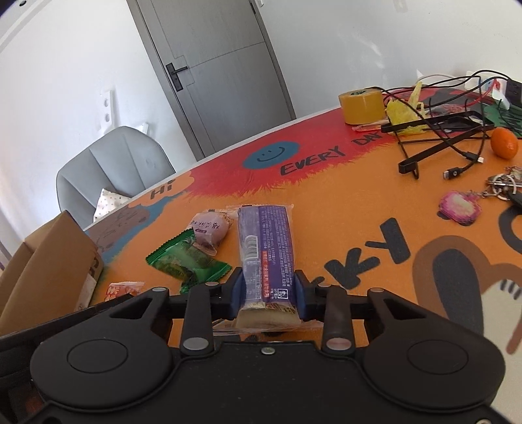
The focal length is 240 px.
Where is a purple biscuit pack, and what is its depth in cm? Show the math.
Pixel: (265, 239)
Opposite edges: (241, 257), (292, 253)
Size in the image = √((292 − 241)² + (257 − 253)²) = 51 px
Physical size ≈ 3.0 cm
Depth = focal length × physical size / size in the image = 240 × 3.0 / 51 = 14.1 cm
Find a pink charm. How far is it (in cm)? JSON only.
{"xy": [459, 206], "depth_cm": 16.7}
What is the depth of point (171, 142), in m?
1.693
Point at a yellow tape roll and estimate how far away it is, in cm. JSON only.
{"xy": [363, 106], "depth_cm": 34.9}
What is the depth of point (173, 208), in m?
0.350
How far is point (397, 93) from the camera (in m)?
0.456
